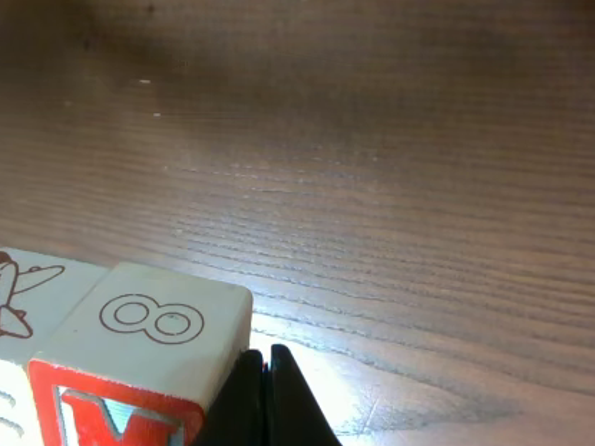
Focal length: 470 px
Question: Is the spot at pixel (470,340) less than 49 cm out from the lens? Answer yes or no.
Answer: yes

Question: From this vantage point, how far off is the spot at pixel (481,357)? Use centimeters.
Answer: Close to 21 cm.

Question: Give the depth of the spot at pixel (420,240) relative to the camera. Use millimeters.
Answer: Depth: 209 mm.

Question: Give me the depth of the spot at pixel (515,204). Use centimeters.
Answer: It's roughly 20 cm from the lens.

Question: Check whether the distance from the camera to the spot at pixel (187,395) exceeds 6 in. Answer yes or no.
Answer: no

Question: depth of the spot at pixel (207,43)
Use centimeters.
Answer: The spot at pixel (207,43) sits about 21 cm away.

